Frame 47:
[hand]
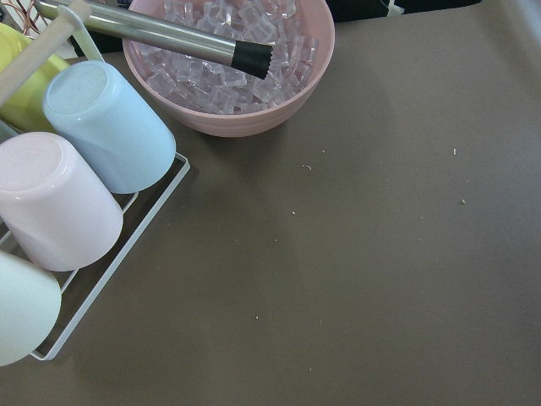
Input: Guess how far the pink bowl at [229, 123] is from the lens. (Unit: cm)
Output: ~34.4 cm
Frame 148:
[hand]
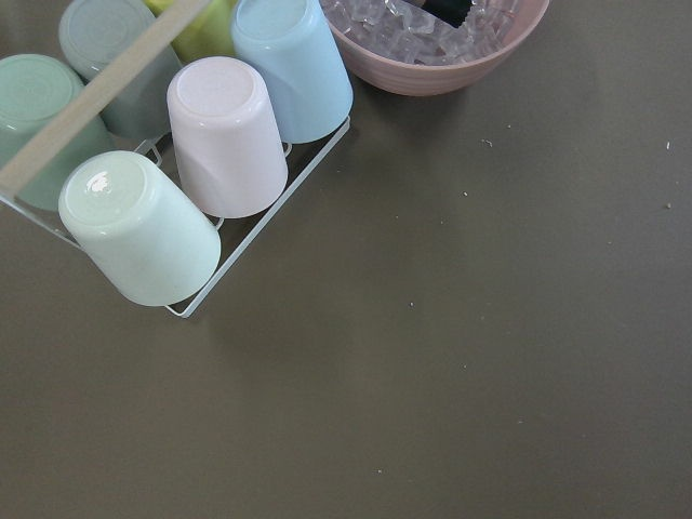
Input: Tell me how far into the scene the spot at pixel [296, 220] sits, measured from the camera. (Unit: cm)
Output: ~43.7 cm
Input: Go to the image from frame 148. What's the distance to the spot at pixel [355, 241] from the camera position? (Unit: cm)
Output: ~43.3 cm
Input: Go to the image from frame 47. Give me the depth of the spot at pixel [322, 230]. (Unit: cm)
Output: ~40.0 cm
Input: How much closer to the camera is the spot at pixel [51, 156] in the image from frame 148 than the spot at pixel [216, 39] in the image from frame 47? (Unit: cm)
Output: 8.8 cm
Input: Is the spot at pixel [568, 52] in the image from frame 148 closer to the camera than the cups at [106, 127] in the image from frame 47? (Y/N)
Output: N
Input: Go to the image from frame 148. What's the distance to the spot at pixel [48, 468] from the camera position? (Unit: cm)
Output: ~38.9 cm
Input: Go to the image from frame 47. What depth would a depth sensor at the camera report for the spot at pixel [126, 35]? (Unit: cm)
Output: ~34.1 cm
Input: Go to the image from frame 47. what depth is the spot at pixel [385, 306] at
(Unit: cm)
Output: ~37.5 cm
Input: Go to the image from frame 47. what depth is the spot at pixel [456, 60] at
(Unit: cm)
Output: ~47.8 cm
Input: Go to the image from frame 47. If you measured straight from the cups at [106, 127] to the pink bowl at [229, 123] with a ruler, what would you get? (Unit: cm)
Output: ~10.8 cm
